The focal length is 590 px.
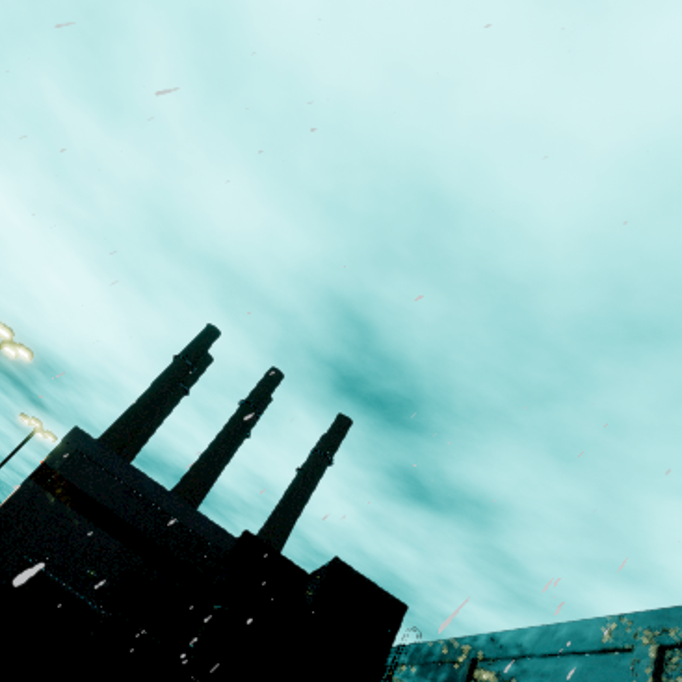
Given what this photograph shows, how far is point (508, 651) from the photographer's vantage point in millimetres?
23854

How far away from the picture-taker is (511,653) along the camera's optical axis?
23522mm

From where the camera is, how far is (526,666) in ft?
74.0

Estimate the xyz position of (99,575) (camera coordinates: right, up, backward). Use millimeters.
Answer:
(-12477, -11795, -33952)

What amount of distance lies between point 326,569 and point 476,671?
448 inches

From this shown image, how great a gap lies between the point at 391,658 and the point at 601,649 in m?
18.8

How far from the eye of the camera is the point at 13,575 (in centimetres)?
1609

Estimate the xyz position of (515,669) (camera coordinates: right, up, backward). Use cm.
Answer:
(646, -1163, -2312)

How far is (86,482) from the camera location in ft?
117

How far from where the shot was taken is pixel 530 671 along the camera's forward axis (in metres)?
22.1

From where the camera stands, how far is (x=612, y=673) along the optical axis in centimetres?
1817

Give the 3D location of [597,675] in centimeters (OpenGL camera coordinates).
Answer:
(768, -966, -1873)

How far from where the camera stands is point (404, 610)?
59.2ft

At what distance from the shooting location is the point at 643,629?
17.5 meters
